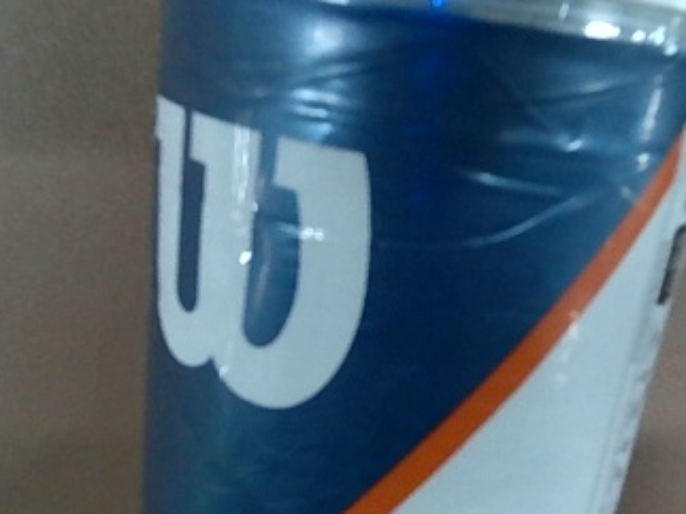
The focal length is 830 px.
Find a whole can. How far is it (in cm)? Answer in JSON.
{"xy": [433, 152], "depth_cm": 8.0}
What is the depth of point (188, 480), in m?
0.102
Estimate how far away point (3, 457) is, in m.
0.175
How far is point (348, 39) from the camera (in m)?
0.078
